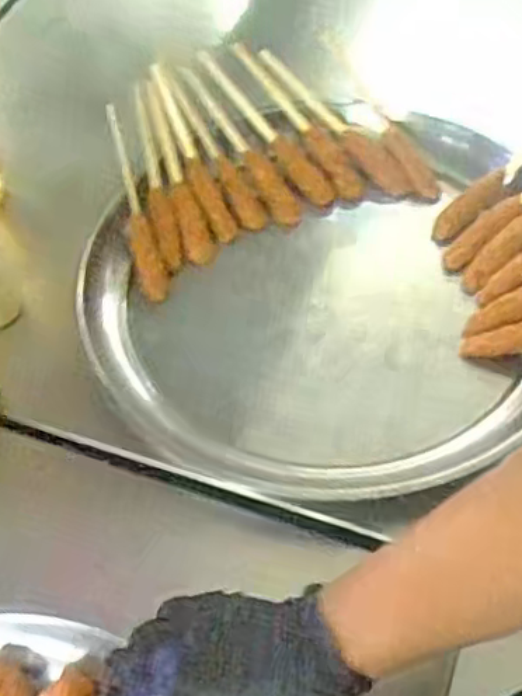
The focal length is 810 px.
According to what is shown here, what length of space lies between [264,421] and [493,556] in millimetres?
266

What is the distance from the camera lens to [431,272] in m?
0.74

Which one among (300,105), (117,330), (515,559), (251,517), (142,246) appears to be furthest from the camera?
(300,105)

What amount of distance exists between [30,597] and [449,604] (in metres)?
0.39

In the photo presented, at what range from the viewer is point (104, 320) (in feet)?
2.25

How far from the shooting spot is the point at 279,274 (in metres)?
0.76

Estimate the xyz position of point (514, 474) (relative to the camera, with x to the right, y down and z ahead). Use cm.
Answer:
(13.3, 6.7, 42.7)

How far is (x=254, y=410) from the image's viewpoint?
66.4cm

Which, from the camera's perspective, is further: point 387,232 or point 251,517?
point 387,232

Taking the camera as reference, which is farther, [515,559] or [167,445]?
[167,445]

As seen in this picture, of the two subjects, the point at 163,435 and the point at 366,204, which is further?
the point at 366,204

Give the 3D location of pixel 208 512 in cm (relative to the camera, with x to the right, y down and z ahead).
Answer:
(-4.2, 13.0, 63.0)

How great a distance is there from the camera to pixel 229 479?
1.997ft

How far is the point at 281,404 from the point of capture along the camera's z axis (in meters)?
0.67

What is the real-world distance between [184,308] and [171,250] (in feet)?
0.23

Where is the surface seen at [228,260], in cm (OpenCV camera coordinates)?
(-3.1, -8.2, 76.9)

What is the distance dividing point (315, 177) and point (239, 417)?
0.28 m

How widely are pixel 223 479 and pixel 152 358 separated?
12.7 cm

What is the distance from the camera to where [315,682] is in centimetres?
41.7

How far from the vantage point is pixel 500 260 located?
0.72m

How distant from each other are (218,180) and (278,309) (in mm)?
162

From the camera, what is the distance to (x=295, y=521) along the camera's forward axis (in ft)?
2.00

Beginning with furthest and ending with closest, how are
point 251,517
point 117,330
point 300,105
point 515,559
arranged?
point 300,105 → point 117,330 → point 251,517 → point 515,559
